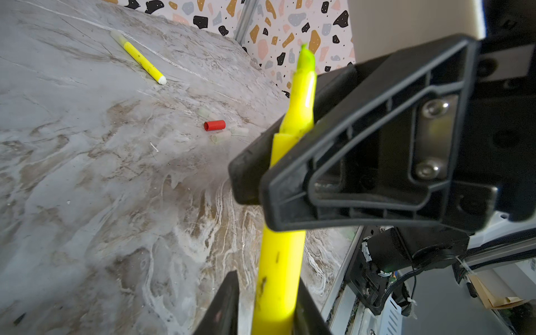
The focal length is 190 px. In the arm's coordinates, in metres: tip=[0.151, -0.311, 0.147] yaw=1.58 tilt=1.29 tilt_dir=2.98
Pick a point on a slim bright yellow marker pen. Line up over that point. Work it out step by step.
Slim bright yellow marker pen: at (281, 255)
Spot straight below the gripper: (263, 285)
Offset right in the picture ≈ -0.013 m, ignoring height (the point only appears right of the landing spot because of the viewpoint)
Offset up in the picture ≈ -0.002 m
Picture right, in the arm's axes = (cos(yaw), sin(yaw)) = (cos(1.58), sin(1.58)) = (-0.009, 1.000)
Picture up, in the arm's axes = (-sin(yaw), cos(yaw)) = (-1.000, -0.009)
Move = offset right * picture right + offset up * picture up = -0.013 * (-0.009, 1.000) + (-0.002) * (-1.000, -0.009) = (0.002, -0.013) m
Target = tip + move = (0.151, -0.311) + (0.002, -0.013) = (0.153, -0.324) m
Length of the move = sqrt(0.002^2 + (-0.013)^2) = 0.013 m
Lined up to begin with (within 0.02 m)? 0.013 < 0.02, so yes
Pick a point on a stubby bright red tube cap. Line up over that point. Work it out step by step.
Stubby bright red tube cap: at (214, 125)
Spot straight below the gripper: (263, 285)
Offset right in the picture ≈ -0.034 m
Offset up in the picture ≈ 0.275 m
Picture right, in the arm's axes = (cos(yaw), sin(yaw)) = (cos(1.58), sin(1.58)) = (-0.009, 1.000)
Picture up, in the arm's axes = (-sin(yaw), cos(yaw)) = (-1.000, -0.009)
Move = offset right * picture right + offset up * picture up = -0.034 * (-0.009, 1.000) + 0.275 * (-1.000, -0.009) = (-0.275, -0.036) m
Target = tip + move = (0.151, -0.311) + (-0.275, -0.036) = (-0.124, -0.347) m
Length of the move = sqrt((-0.275)^2 + (-0.036)^2) = 0.277 m
Lined up to begin with (within 0.02 m)? 0.277 >= 0.02, so no
